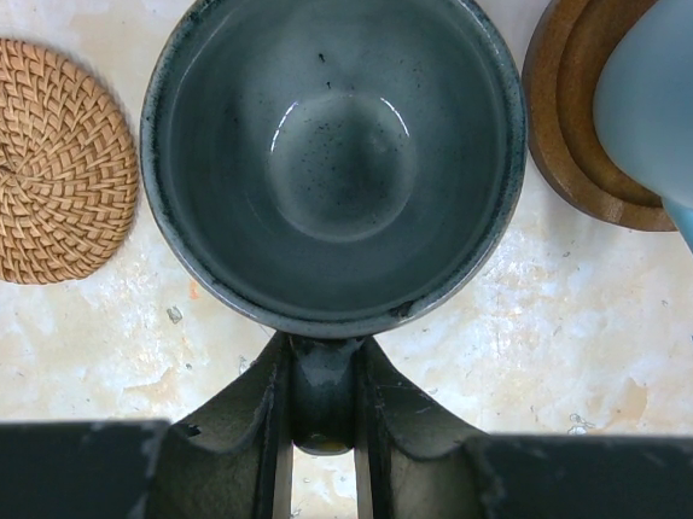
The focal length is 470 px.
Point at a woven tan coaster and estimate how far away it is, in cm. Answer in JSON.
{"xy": [27, 161], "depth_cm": 18.7}
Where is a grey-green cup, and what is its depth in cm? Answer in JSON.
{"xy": [336, 149], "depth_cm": 12.4}
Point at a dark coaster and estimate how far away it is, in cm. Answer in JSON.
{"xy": [583, 122], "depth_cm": 17.1}
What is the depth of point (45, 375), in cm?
21.7
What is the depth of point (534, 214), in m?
0.190
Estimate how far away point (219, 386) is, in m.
0.215
